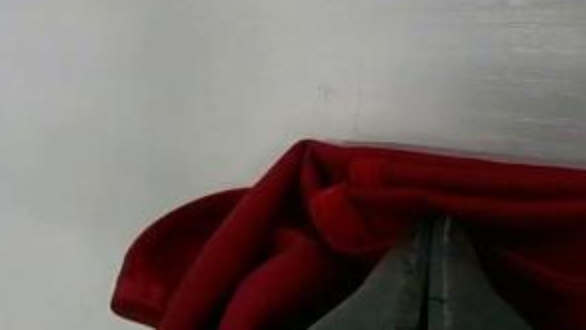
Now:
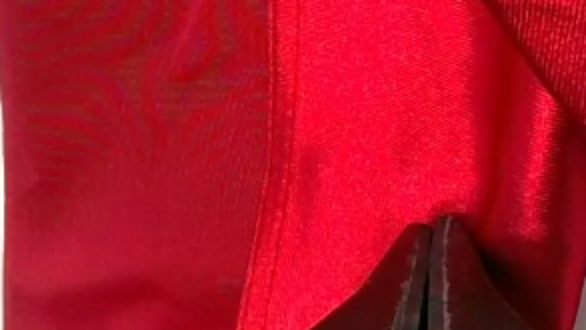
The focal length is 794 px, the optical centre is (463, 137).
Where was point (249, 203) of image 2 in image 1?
out of view
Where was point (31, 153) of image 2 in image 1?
out of view
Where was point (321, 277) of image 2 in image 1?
out of view
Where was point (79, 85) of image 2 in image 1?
out of view
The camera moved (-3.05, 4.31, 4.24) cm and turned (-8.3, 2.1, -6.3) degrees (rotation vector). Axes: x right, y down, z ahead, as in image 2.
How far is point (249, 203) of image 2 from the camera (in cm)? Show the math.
Match in image 1: out of view, so can't triangulate
Estimated depth ≈ 17.7 cm
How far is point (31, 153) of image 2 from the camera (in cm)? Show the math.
Match in image 1: out of view, so can't triangulate
Estimated depth ≈ 22.3 cm
